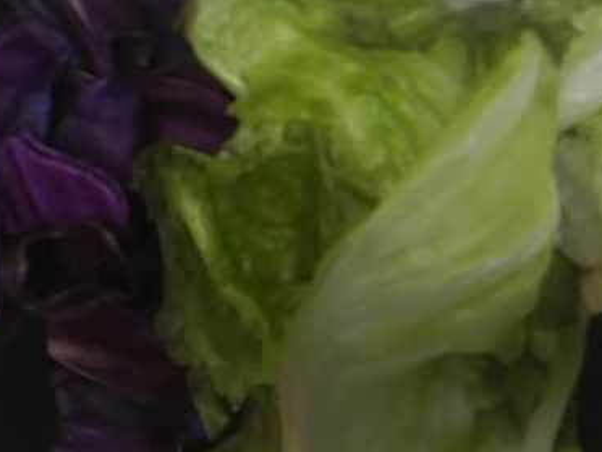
camera to the lettuce at (411, 279) distance pls -> about 4.3 inches
